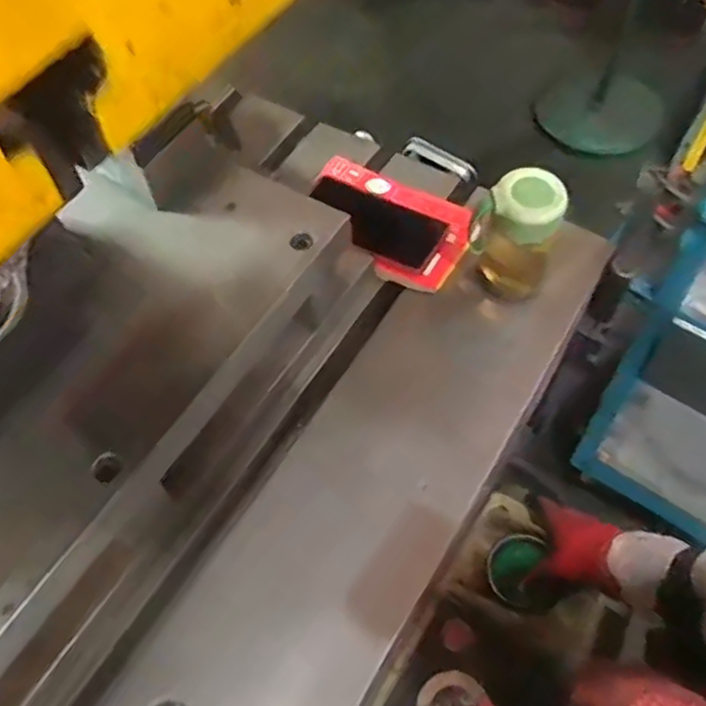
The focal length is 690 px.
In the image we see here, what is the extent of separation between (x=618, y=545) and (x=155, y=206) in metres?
0.494

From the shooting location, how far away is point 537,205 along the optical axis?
2.048 ft

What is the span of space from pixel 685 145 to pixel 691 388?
0.506m

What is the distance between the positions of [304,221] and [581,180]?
1.913 meters

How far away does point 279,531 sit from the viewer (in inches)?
26.04

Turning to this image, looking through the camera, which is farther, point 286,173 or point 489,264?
point 286,173

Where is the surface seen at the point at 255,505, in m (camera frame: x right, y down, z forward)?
(-0.094, 0.147, 0.667)

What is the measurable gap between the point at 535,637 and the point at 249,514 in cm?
29.8

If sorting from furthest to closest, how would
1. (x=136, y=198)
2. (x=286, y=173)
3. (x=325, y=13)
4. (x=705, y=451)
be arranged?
1. (x=325, y=13)
2. (x=705, y=451)
3. (x=286, y=173)
4. (x=136, y=198)

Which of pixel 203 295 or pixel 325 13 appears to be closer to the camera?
pixel 203 295

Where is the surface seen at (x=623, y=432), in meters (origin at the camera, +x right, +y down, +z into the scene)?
(0.619, 0.182, 1.581)

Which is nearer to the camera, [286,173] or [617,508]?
[286,173]

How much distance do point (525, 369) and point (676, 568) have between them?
23.8 centimetres

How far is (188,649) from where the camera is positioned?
1.891ft

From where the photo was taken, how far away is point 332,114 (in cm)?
229.1

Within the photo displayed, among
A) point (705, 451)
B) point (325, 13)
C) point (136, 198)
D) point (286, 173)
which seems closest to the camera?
point (136, 198)

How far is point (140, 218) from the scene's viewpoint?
0.617 metres

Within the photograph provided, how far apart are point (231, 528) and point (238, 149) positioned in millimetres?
461

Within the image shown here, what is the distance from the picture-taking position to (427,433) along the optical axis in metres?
0.703

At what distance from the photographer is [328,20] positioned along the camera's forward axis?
2.254 meters

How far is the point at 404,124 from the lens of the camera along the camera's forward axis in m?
2.341

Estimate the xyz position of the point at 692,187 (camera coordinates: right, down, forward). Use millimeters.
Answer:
(383, -187, 778)

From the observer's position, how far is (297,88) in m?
2.258
